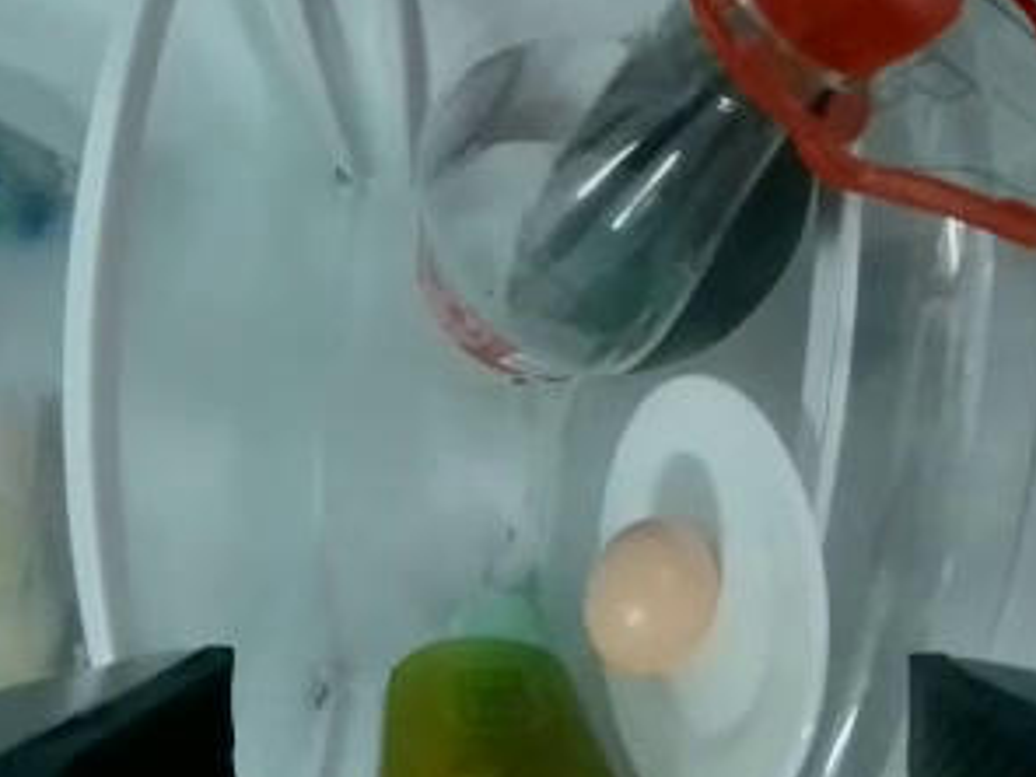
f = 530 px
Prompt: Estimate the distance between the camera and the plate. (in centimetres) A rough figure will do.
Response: 16 centimeters.

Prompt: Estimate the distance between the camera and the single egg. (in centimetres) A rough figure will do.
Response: 16 centimeters.

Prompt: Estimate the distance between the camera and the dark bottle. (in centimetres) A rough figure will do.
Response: 10 centimeters.

